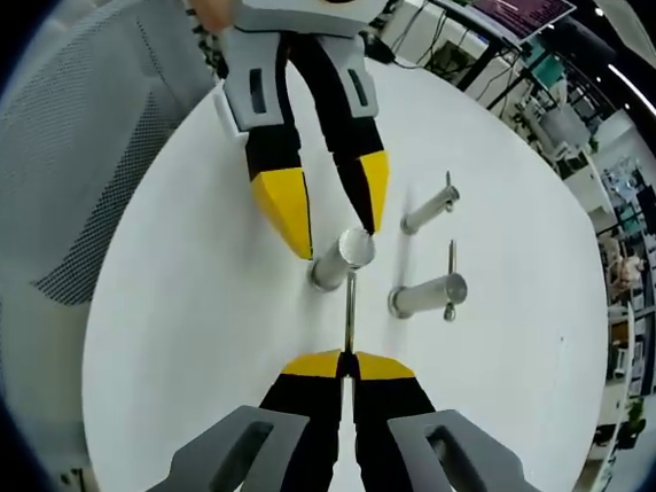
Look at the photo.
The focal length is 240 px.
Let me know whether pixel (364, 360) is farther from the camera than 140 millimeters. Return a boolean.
false

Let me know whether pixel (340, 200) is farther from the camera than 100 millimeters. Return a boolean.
true

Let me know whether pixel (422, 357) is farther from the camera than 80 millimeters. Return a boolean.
true

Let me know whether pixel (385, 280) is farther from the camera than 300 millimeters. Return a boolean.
false

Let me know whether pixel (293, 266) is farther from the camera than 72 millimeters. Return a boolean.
true

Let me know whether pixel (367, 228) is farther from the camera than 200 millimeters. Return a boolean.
false

